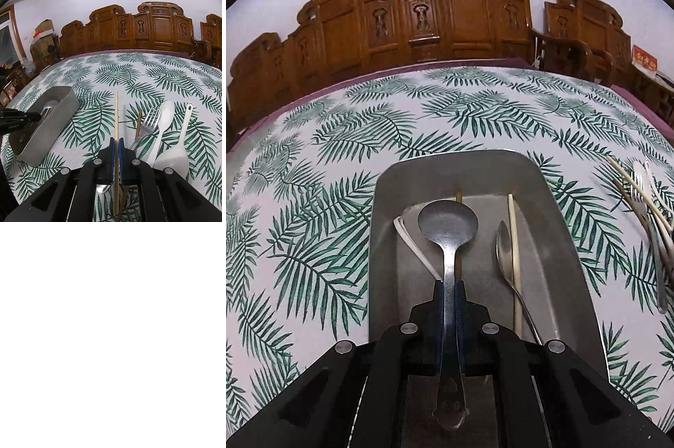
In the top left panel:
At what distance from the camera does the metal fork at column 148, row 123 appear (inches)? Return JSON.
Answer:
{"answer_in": 7}
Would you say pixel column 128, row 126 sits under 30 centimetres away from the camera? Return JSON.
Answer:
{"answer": true}
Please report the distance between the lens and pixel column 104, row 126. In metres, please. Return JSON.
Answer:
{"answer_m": 0.21}
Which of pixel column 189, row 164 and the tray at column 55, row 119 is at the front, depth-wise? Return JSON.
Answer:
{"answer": "pixel column 189, row 164"}
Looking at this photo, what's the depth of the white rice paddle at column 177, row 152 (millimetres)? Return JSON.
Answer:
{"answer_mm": 119}
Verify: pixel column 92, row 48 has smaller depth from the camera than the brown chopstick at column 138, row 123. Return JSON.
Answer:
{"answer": false}
